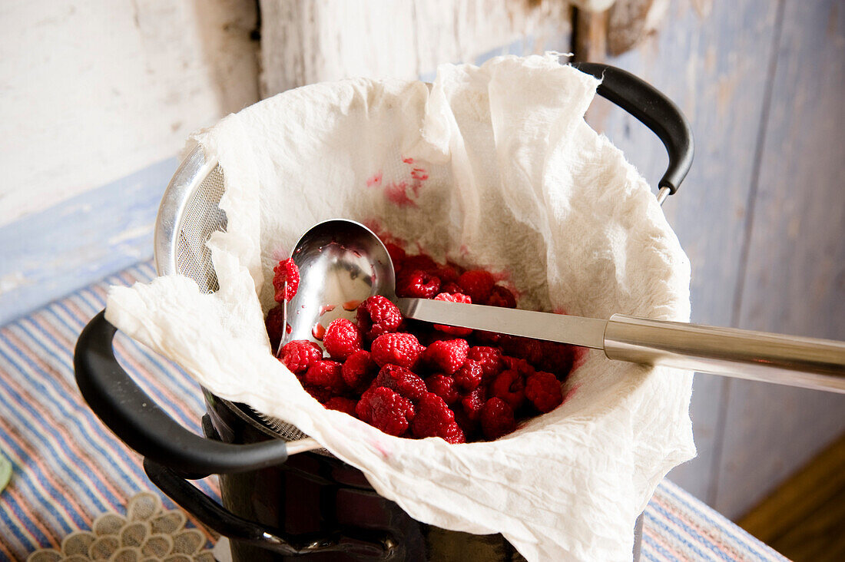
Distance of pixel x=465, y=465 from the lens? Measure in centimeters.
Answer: 40.6 cm, roughly.
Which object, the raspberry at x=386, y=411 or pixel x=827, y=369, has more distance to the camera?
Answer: Probably the raspberry at x=386, y=411.
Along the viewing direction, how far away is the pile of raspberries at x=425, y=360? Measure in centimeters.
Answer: That's 52.2 cm.
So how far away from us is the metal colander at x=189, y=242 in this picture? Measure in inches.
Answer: Close to 20.1 in.
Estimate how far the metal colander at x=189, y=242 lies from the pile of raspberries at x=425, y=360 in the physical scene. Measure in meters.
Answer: Approximately 0.117 m.
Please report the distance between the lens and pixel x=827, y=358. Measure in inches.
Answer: I'd say 15.3 in.
